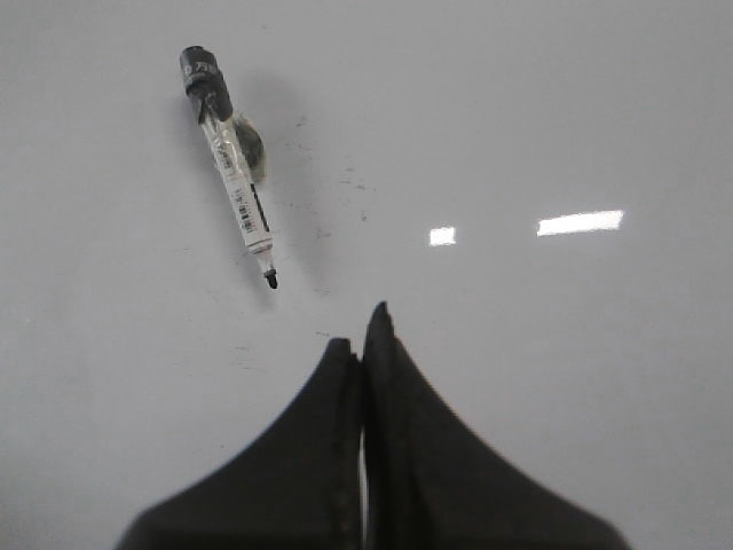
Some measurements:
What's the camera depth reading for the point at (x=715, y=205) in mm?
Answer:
Depth: 317 mm.
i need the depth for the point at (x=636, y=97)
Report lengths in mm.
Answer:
I'd estimate 322 mm.
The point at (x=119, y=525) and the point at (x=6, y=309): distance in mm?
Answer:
Straight line: 142 mm.
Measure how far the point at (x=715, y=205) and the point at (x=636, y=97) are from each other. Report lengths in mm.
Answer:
Straight line: 75 mm.
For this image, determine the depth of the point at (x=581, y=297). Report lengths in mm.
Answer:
Its depth is about 318 mm.
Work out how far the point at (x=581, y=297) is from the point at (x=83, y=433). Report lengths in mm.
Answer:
The distance is about 297 mm.
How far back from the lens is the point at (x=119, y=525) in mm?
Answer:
Around 326 mm.
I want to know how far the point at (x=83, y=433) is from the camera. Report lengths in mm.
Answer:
330 mm from the camera.
